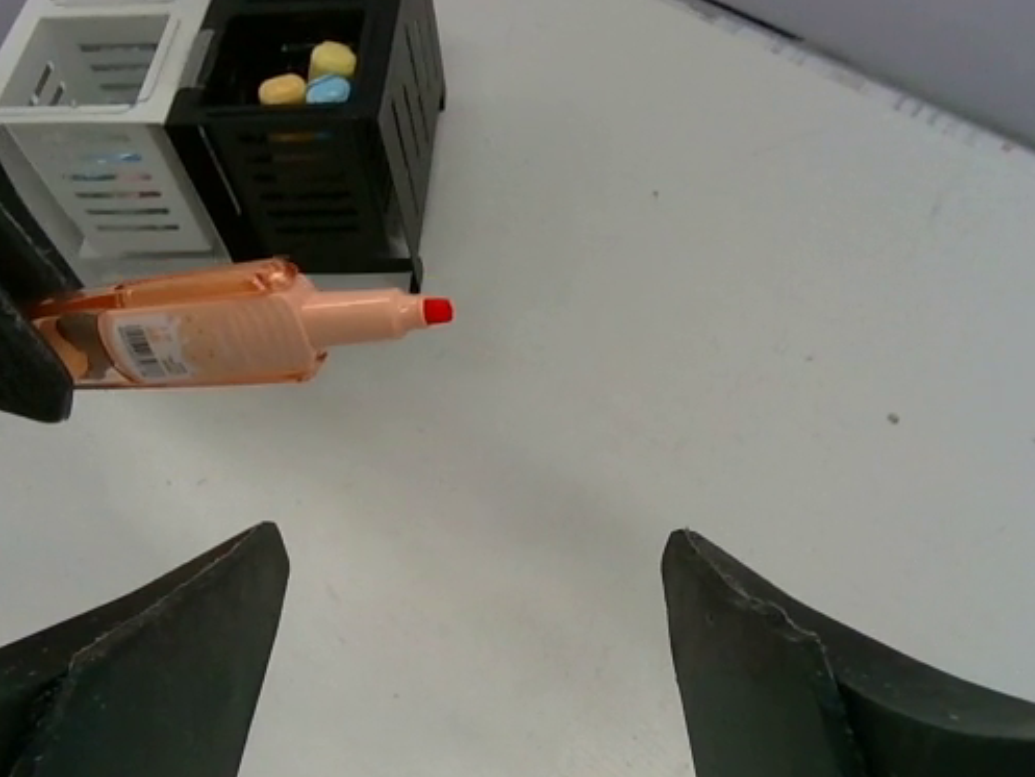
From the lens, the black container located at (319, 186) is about 43.9 cm away.
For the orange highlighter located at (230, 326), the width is 2.6 cm.
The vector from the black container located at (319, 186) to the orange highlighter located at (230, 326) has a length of 29.6 cm.
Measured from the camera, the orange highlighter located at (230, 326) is 17.2 cm away.
